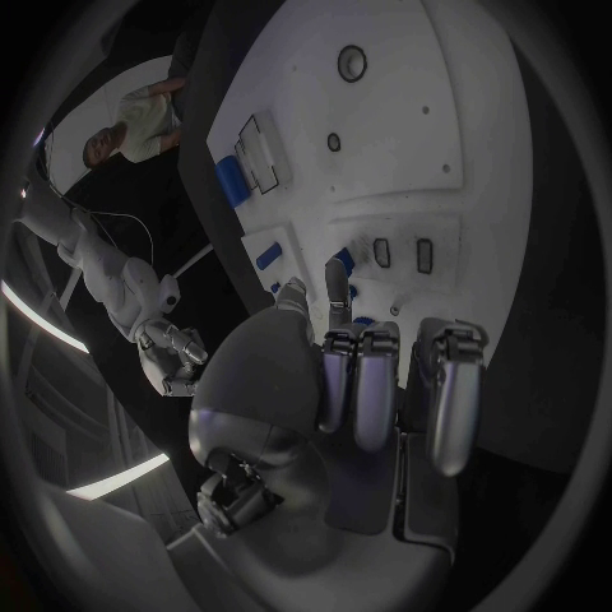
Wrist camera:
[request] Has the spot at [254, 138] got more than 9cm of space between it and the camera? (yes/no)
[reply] Yes
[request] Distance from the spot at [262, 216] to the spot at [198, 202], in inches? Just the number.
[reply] 15.4
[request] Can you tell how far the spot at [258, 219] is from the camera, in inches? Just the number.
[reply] 10.5
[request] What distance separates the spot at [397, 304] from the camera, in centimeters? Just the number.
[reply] 17.1
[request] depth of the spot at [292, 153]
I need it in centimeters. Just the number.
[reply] 15.3
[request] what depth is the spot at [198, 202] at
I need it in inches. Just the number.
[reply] 18.2
